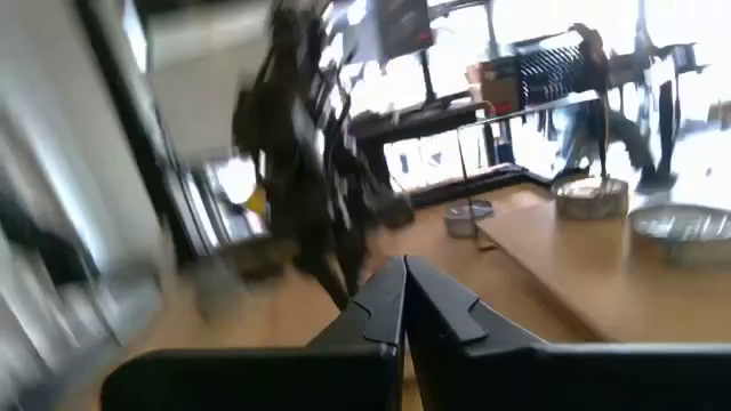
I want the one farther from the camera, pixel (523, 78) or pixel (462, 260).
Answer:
It's pixel (523, 78).
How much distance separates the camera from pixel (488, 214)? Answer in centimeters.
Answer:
61.1 cm or so.
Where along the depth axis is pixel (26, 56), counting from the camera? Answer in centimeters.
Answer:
Around 229.3 cm.
